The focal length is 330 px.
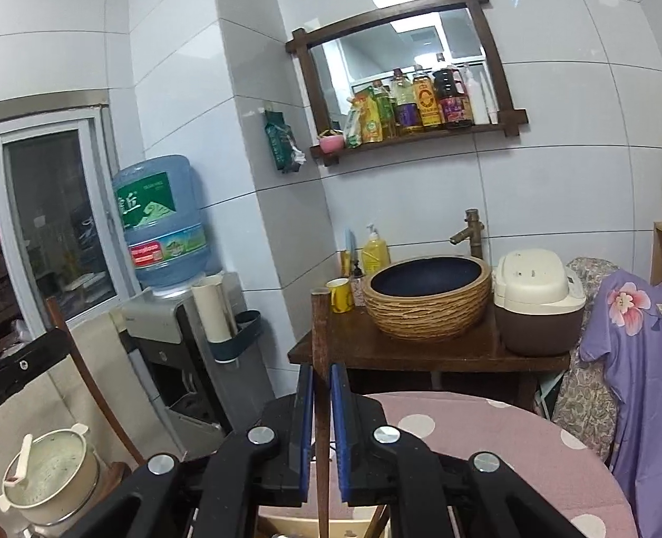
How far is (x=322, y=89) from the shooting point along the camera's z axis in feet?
3.635

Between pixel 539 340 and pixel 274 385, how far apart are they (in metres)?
0.898

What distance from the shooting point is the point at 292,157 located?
3.147ft

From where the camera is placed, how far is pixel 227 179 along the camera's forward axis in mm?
916

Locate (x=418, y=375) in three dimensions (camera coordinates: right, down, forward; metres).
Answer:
(0.256, 0.305, 0.877)

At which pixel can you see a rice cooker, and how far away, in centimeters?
(537,302), 57.4 centimeters

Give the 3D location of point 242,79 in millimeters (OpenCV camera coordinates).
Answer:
(-264, -586, 849)

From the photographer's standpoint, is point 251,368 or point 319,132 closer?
point 251,368

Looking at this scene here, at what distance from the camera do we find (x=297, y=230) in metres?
1.064

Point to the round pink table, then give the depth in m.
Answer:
(504, 445), 0.430 m

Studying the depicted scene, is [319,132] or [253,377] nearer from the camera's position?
[253,377]

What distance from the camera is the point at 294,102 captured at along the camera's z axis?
1.101 m

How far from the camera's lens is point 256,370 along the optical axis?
3.504 feet

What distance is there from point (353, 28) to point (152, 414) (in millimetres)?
1589

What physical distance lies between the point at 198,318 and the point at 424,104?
3.080 ft

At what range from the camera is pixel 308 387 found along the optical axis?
103 mm

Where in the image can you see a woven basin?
(431, 292)

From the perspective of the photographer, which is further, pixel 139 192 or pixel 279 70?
pixel 279 70

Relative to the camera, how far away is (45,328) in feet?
2.327

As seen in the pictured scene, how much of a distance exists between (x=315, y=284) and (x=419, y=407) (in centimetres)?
63.6
